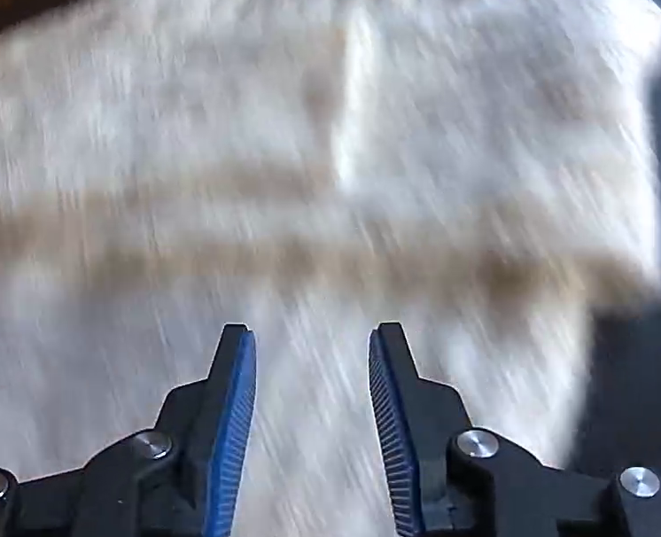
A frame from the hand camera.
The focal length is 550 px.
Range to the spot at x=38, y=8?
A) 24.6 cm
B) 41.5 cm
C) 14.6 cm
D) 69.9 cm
B) 41.5 cm
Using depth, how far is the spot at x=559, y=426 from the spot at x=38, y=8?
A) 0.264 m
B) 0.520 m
B) 0.520 m
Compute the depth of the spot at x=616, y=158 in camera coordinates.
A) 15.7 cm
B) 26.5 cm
A) 15.7 cm
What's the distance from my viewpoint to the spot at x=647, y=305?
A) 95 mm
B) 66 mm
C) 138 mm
C) 138 mm
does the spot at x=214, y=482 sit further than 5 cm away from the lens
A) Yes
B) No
A) Yes
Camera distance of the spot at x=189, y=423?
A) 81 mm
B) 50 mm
A) 81 mm
